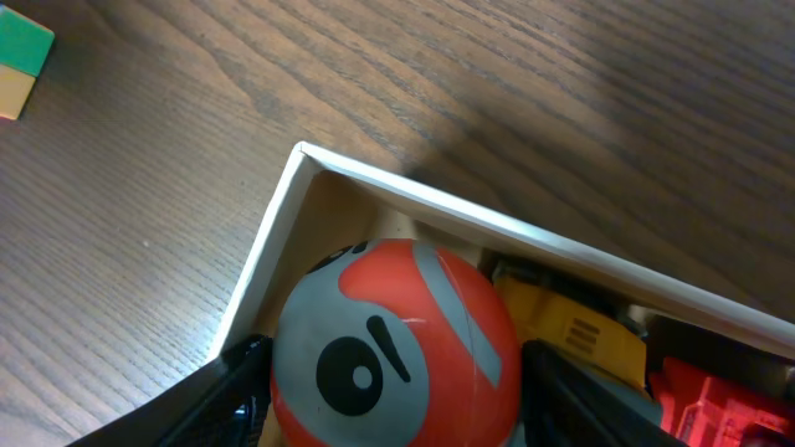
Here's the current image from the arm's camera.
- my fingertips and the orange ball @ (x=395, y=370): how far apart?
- 1.8 centimeters
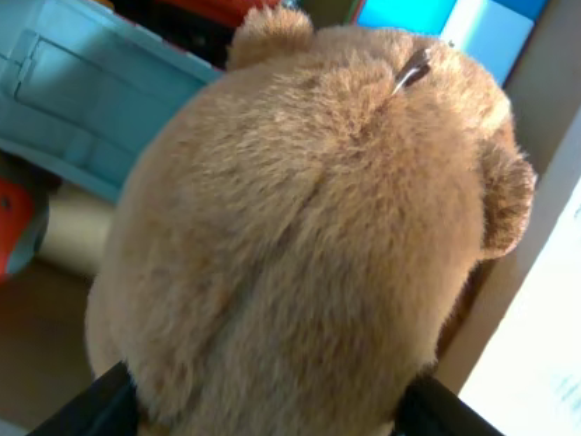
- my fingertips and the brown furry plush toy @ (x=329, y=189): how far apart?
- 4.4 centimeters
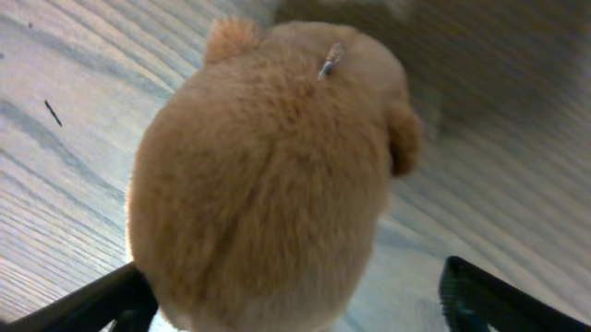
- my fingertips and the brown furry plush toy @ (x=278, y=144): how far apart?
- 4.6 centimeters
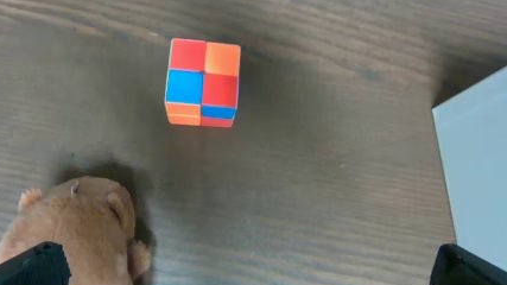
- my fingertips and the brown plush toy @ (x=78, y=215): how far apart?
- 14.9 centimeters
